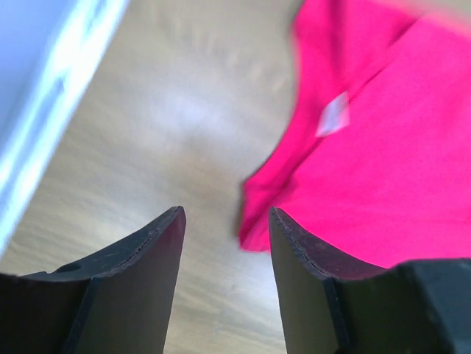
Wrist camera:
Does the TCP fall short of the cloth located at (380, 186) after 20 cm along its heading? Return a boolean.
False
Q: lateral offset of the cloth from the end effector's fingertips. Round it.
The lateral offset of the cloth from the gripper fingertips is 15 cm right.
